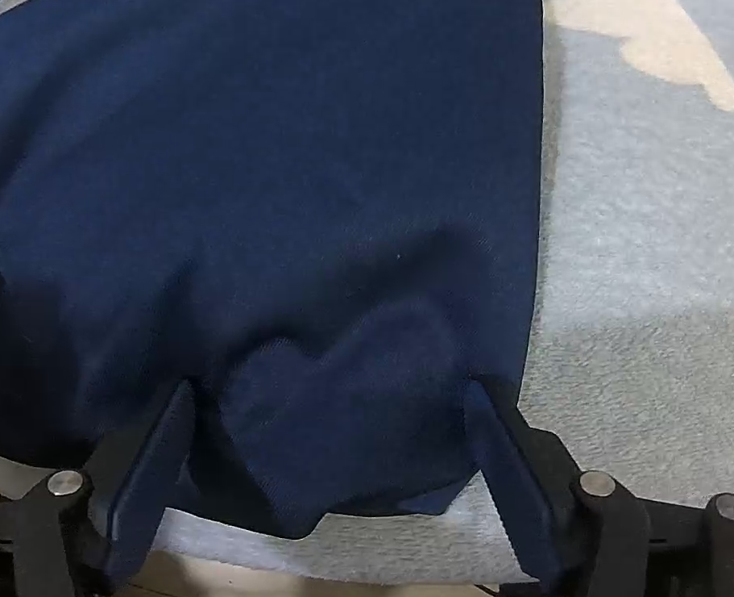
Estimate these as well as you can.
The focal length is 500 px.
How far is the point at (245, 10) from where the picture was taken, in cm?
12.3cm, roughly.

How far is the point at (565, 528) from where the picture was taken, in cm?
6.9cm, roughly.

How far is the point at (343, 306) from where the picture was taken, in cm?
10.7cm, roughly.

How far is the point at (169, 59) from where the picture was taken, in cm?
12.3cm, roughly.

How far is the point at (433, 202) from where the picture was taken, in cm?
11.1cm, roughly.

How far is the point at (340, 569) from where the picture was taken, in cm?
11.3cm, roughly.

